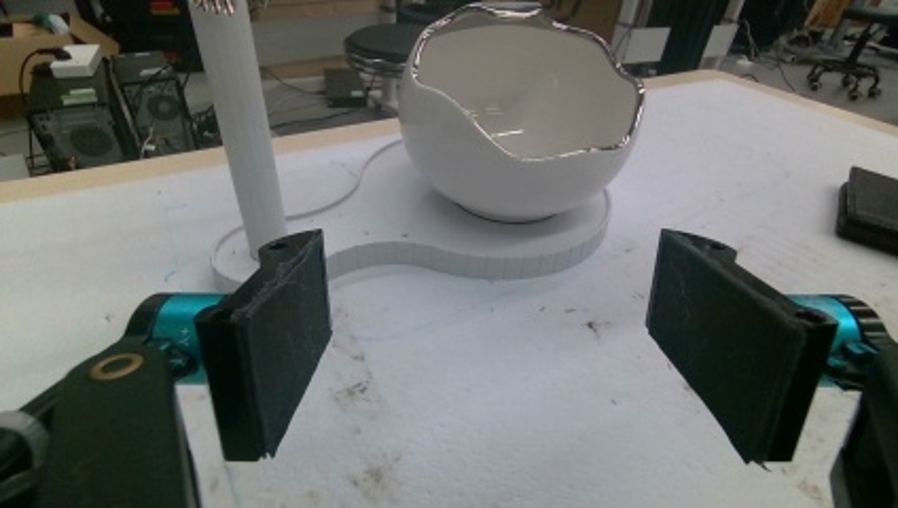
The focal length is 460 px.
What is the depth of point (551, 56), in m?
0.289
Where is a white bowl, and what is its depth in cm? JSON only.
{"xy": [522, 100], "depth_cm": 30.9}
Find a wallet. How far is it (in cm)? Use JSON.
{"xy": [869, 195], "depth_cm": 32.5}
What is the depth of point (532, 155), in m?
0.304
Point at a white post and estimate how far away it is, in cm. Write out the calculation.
Position in the image: (223, 30)
Edge pixels: (220, 131), (268, 122)
Span in the image = √((268 − 220)² + (131 − 122)²) = 49 px
Real span ≈ 2.0 cm
Distance from the camera = focal length × real span / span in the image = 460 × 2.0 / 49 = 18.8 cm
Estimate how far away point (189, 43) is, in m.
2.360
